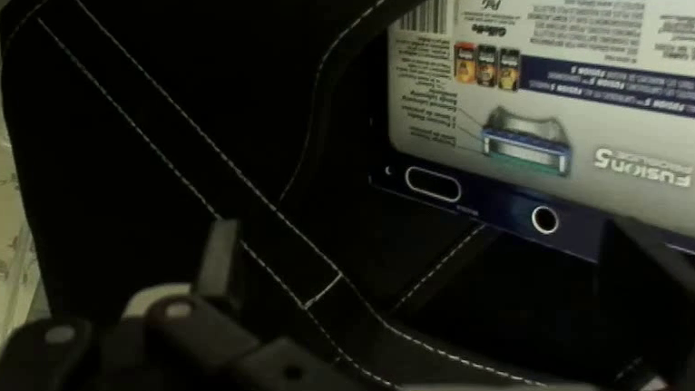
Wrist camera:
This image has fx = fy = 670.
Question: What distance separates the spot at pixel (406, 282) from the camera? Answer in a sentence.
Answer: The spot at pixel (406, 282) has a depth from the camera of 29.0 cm.

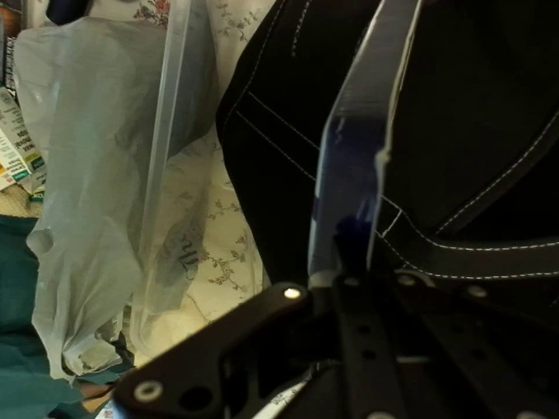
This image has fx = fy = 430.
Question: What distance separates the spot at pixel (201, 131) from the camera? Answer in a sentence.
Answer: The spot at pixel (201, 131) has a depth from the camera of 52.7 cm.

